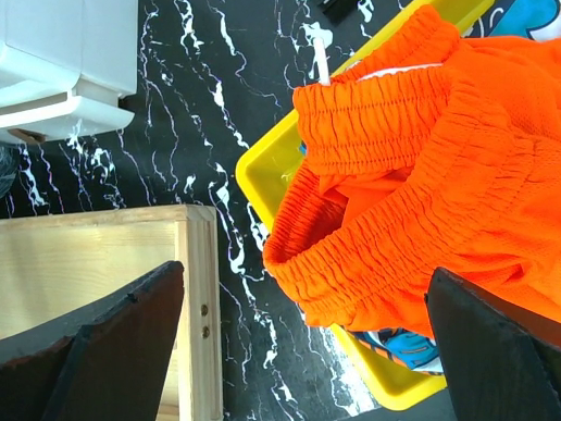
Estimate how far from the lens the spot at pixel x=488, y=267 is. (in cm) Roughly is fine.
21cm.
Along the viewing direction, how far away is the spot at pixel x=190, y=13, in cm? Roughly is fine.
Close to 50cm.
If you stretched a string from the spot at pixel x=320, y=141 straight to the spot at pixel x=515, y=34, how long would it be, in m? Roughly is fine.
Around 0.19m, point to point.
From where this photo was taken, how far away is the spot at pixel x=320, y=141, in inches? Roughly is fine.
Roughly 10in.
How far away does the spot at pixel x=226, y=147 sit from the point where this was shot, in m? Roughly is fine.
Estimated at 0.47m.
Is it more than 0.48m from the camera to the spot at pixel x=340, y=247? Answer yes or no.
No
